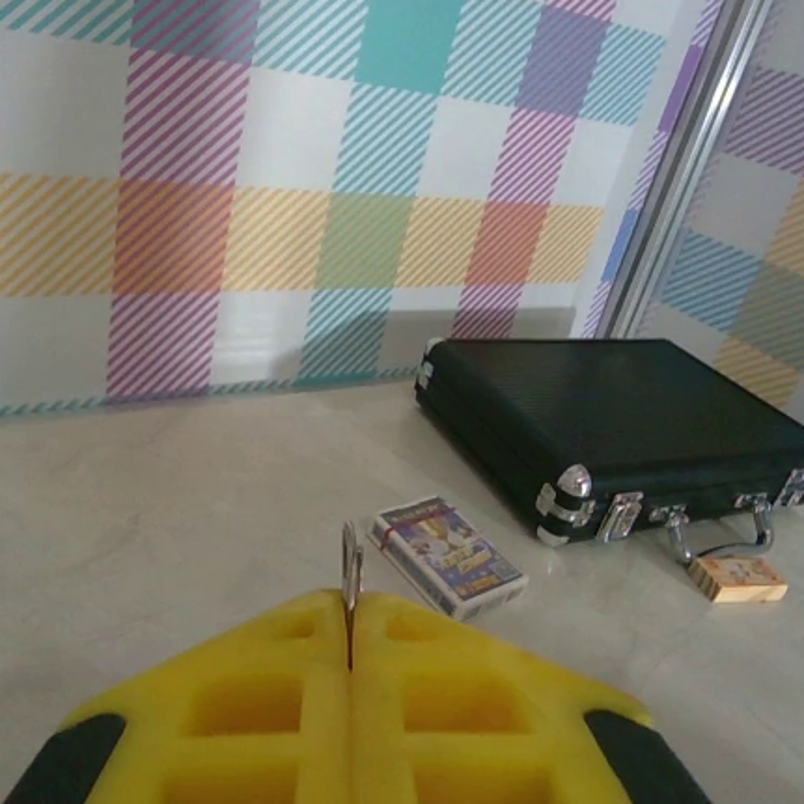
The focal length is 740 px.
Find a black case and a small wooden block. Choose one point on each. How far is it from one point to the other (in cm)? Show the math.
Black case: at (609, 439), depth ≈ 52.9 cm
Small wooden block: at (724, 579), depth ≈ 49.5 cm
Gap across the image ≈ 11.4 cm
Depth gap = 52.9 − 49.5 = 3.4 cm
Total distance = √(gap across the image² + depth gap²) = √(11.4² + 3.4²) = 11.9 cm
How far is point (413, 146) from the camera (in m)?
0.627
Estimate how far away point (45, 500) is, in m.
0.448
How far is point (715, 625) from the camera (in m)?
0.473
